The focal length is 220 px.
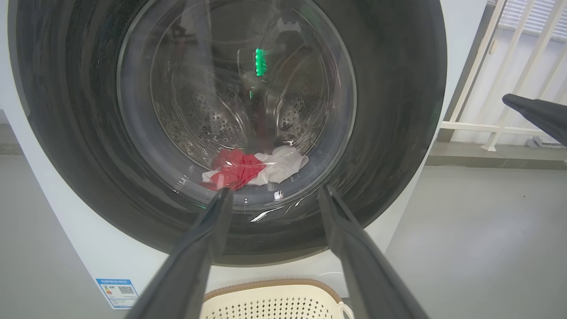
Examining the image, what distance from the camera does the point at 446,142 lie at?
150.0 cm

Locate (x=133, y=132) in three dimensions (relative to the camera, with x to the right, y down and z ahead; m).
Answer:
(-0.205, -0.052, 0.289)

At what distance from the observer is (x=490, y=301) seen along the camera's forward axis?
565 mm

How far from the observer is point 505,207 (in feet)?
3.19

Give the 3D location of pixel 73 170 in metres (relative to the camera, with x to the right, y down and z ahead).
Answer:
(-0.261, 0.000, 0.256)

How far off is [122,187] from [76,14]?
0.652 ft

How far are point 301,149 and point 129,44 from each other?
0.29 meters

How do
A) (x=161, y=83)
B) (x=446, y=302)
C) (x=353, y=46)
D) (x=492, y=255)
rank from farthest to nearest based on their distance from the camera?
1. (x=492, y=255)
2. (x=446, y=302)
3. (x=161, y=83)
4. (x=353, y=46)

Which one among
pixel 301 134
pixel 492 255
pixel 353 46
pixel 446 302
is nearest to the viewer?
pixel 353 46

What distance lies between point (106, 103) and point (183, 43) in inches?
4.73

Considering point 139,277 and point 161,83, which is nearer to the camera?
point 161,83

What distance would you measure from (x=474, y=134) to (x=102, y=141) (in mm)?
2019

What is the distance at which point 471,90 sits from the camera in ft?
4.44

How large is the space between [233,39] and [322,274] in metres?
0.47

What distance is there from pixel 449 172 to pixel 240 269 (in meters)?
1.35

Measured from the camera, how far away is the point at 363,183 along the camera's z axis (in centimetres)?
31.3

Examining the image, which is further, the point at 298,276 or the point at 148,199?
the point at 298,276

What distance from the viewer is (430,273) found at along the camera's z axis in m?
0.64

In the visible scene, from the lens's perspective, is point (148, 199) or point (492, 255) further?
point (492, 255)

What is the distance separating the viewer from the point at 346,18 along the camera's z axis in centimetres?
21.7

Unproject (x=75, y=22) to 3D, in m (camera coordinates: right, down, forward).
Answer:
(-0.203, -0.144, 0.194)

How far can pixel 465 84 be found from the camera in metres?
1.29

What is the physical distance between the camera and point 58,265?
0.56 m
